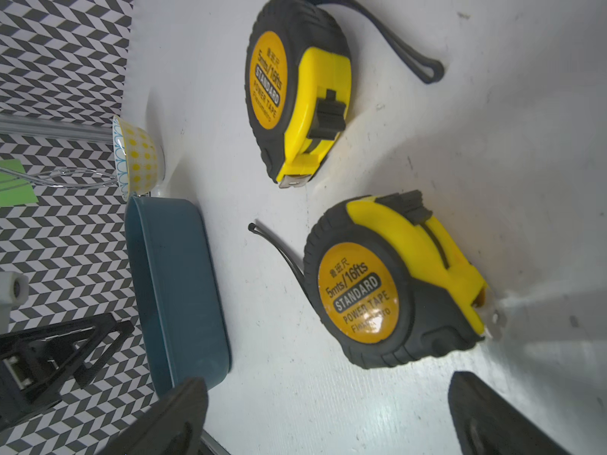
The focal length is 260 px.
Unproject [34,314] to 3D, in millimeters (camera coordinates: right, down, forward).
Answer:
(-591, 179, 558)

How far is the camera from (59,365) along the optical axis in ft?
0.85

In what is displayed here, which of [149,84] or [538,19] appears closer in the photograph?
[538,19]

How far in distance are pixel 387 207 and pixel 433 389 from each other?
3.43 inches

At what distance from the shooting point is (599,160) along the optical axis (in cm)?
7.4

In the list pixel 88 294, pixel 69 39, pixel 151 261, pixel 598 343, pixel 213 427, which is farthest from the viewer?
pixel 88 294

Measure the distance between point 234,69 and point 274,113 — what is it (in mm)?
122

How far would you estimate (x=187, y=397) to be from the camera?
0.09 m

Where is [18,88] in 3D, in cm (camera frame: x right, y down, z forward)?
(-58.7, -26.7, 53.8)

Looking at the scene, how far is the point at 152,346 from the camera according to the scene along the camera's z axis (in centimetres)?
35.9

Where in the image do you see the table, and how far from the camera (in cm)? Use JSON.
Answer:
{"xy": [519, 157], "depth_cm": 8.7}

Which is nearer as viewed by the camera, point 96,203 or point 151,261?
point 151,261

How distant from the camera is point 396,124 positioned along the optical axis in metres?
0.12

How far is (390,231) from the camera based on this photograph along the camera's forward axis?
89 millimetres

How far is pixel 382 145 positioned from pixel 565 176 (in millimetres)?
66

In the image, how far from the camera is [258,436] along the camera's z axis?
26.1cm

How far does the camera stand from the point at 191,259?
278 millimetres

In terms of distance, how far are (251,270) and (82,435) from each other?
68.8 cm
